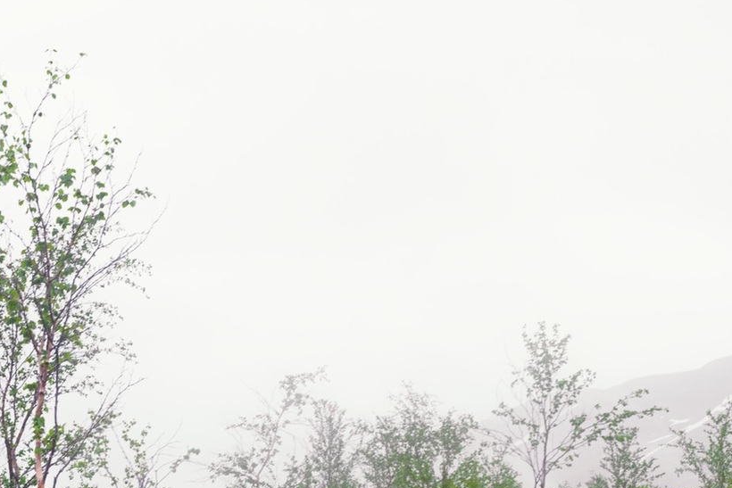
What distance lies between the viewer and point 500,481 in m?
60.4

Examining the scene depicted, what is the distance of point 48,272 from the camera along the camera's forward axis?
2749cm

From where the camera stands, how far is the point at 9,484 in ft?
85.4

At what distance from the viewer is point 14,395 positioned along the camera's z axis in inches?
1062

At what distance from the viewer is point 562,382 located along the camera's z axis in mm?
48886

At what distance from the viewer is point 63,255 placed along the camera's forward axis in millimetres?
27510

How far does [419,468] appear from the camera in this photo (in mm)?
55134
